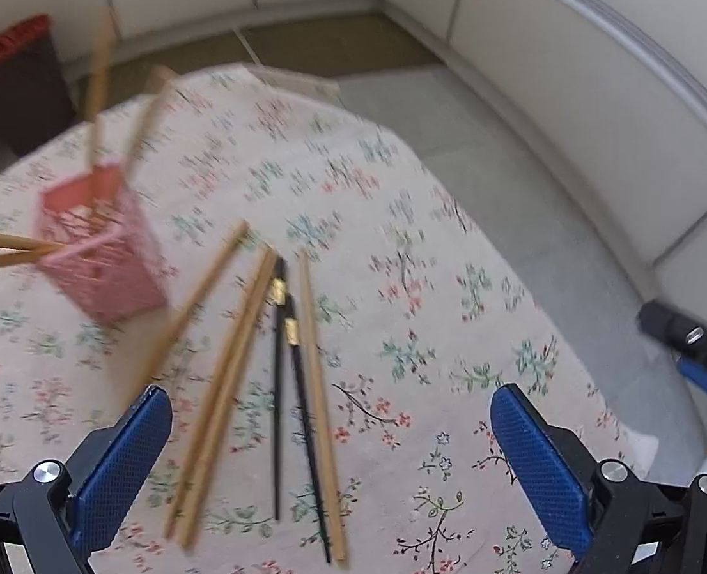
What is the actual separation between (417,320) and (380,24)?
1156 millimetres

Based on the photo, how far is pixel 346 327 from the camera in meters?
0.30

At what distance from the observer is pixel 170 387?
0.26m

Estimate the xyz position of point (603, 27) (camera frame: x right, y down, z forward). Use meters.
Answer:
(0.447, -0.450, 0.474)

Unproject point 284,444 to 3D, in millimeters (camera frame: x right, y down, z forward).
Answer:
(-47, 109, 254)

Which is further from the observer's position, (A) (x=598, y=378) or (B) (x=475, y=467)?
(A) (x=598, y=378)

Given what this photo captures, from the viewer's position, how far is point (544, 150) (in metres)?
0.79

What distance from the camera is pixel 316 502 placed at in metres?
0.24

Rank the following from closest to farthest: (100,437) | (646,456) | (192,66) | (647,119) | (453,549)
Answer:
(100,437) < (453,549) < (646,456) < (647,119) < (192,66)

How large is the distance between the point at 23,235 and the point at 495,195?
0.78m

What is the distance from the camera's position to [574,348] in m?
0.60

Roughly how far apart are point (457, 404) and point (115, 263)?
0.856ft

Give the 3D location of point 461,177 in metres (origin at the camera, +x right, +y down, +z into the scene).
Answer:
(0.221, -0.220, 0.758)

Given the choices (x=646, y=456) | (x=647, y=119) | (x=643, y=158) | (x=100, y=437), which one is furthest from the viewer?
(x=643, y=158)

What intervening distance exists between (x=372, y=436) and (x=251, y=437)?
84 millimetres

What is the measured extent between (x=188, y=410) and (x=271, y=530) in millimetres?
104

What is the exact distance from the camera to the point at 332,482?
0.794 feet

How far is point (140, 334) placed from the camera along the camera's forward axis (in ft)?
0.91

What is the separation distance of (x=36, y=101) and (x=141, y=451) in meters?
0.96

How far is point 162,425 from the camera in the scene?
0.331 feet

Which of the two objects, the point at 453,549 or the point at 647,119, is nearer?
the point at 453,549

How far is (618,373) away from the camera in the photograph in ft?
1.93

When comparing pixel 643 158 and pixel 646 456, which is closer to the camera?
pixel 646 456
